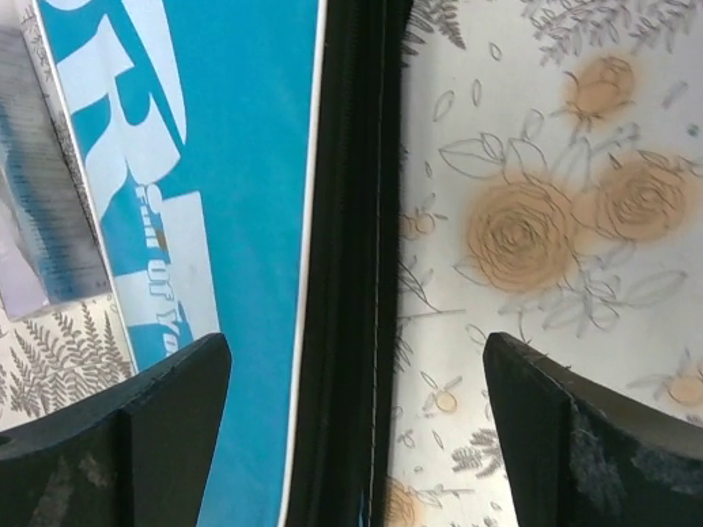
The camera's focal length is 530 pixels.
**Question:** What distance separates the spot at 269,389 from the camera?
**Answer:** Maybe 22.4 cm.

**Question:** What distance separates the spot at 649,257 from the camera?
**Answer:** Maybe 17.8 cm.

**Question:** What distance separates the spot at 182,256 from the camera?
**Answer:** Maybe 23.4 cm.

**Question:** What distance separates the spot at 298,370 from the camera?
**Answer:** Maybe 20.5 cm.

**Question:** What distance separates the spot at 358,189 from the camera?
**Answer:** Maybe 20.8 cm.

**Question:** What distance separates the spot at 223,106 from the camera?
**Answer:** Maybe 21.4 cm.

